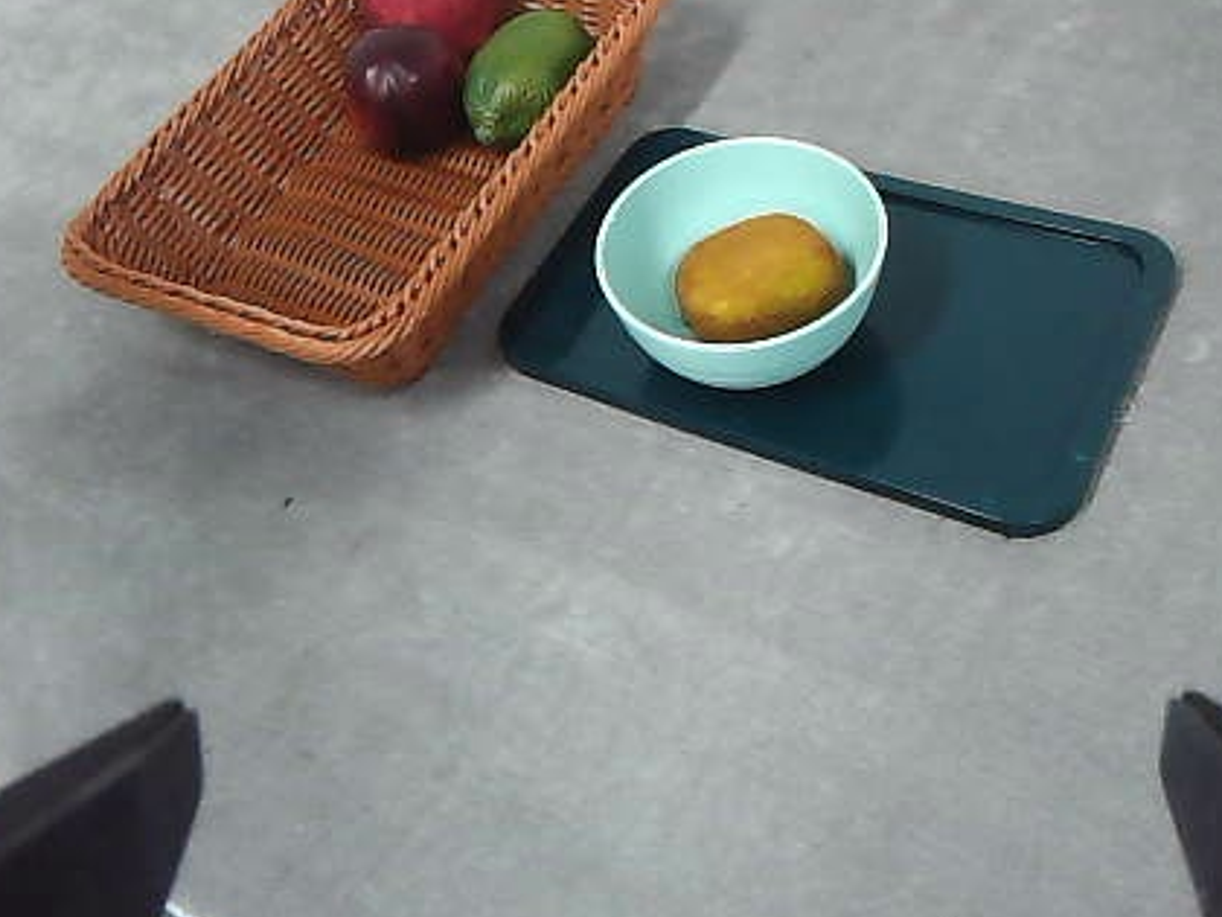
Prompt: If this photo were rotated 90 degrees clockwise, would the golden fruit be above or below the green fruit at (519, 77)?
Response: Below

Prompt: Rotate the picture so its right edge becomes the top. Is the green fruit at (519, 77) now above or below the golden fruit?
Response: Below

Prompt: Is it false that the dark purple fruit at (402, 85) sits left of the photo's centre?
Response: No

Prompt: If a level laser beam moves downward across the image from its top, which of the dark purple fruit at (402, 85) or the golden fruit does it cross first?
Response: The dark purple fruit

